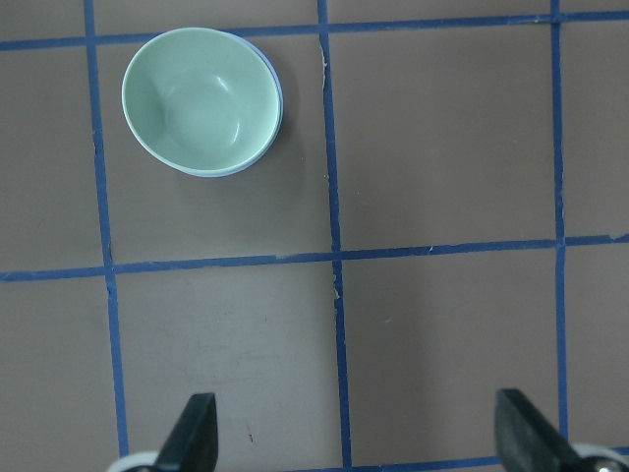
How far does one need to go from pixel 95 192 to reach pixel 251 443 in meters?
0.318

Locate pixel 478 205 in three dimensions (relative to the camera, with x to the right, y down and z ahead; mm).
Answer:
(172, -35, 487)

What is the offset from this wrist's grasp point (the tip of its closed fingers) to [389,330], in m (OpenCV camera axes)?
(0.066, 0.043, 0.333)

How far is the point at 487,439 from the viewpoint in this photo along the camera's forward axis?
50.2 centimetres

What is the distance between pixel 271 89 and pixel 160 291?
0.787 feet

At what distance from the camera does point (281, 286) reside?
48.9 centimetres

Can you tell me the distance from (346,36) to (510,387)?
0.417 metres

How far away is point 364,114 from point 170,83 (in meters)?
0.197

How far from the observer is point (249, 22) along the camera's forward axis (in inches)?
18.67

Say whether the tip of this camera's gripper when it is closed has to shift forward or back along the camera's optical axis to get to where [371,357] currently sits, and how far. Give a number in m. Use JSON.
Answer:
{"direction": "forward", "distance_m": 0.335}

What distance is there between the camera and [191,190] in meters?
0.482

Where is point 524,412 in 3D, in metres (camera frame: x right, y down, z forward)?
(0.058, 0.049, 0.128)

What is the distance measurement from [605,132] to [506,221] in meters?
0.142

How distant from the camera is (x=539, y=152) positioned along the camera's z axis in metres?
0.485

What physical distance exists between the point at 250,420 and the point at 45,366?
0.227m

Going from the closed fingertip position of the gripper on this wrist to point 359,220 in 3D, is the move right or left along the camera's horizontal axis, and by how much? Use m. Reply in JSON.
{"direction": "right", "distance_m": 0.033}

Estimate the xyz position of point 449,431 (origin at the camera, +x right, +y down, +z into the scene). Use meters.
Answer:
(0.146, 0.213, 0.501)

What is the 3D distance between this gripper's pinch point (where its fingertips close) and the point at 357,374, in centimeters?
34.9

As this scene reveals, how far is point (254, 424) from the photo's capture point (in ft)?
1.630

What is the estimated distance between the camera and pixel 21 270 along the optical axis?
19.01 inches

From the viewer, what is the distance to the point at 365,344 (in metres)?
0.494

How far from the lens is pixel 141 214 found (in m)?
0.482
